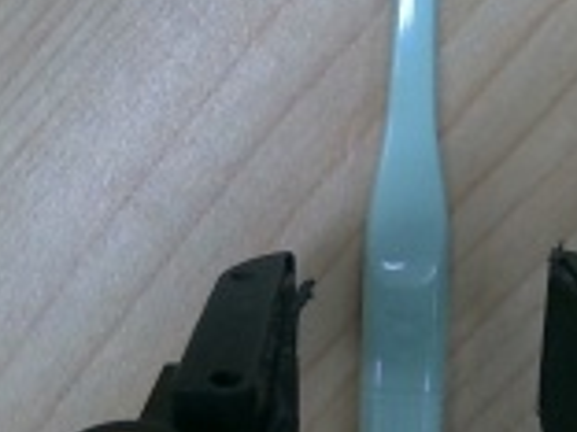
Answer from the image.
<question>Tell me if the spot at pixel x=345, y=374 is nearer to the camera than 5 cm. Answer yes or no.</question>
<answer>No</answer>
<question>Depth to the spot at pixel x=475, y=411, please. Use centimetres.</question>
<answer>That's 12.5 cm.</answer>
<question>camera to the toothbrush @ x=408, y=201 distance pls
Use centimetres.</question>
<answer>Roughly 11.9 cm.</answer>
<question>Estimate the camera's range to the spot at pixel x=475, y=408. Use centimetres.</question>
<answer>About 12.5 cm.</answer>
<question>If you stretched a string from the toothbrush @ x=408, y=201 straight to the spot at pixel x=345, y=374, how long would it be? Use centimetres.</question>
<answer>My estimate is 3.0 cm.</answer>
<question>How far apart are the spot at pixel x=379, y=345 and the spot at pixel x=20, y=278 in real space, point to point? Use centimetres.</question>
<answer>Best guess: 5.7 cm.</answer>
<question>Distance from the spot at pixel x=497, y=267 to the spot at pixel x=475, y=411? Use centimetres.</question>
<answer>Estimated: 2.4 cm.</answer>
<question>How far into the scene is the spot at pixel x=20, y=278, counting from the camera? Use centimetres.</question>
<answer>Maybe 12.8 cm.</answer>
